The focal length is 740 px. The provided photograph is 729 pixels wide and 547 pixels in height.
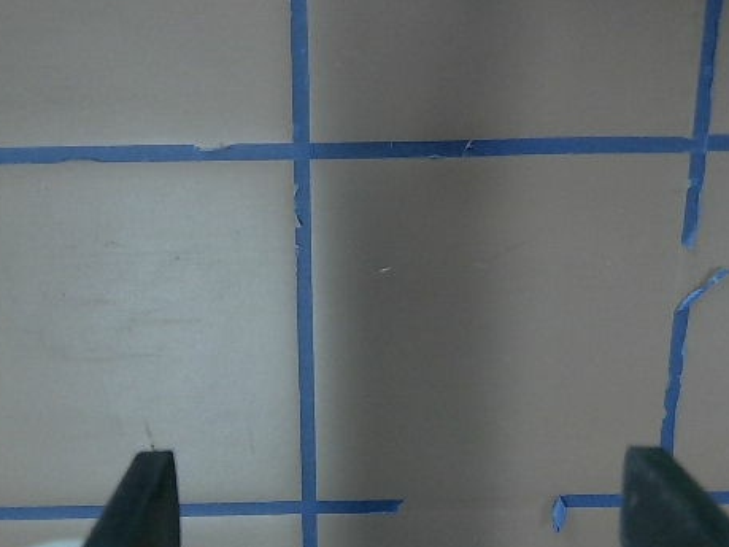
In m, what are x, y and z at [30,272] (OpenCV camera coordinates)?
(-0.205, 0.000, 0.451)

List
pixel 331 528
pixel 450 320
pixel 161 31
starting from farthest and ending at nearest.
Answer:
pixel 331 528 > pixel 450 320 > pixel 161 31

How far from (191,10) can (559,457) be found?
1.186ft

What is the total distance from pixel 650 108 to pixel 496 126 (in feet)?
0.30

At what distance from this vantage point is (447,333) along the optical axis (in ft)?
1.55

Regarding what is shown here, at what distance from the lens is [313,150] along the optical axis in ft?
1.45

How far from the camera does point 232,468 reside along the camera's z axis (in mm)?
486

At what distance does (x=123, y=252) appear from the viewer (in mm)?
450

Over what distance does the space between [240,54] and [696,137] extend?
27.4 cm

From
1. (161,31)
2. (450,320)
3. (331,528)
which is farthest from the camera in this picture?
(331,528)

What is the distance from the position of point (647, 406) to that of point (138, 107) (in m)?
0.37

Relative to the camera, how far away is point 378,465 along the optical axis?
0.49m

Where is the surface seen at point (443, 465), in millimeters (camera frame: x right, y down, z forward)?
(53, 127, 492)

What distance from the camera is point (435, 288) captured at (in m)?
0.46

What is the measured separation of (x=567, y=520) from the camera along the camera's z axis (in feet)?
1.66

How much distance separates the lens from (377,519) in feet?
1.64

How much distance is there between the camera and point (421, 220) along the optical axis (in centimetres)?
45.4

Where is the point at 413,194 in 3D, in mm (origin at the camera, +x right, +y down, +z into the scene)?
(30, -47, 451)

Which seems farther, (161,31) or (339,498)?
(339,498)

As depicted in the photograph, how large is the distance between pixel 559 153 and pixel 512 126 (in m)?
0.03

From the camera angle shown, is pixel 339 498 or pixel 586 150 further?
pixel 339 498

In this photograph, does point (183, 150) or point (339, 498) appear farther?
point (339, 498)

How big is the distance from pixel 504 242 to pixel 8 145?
0.30 metres
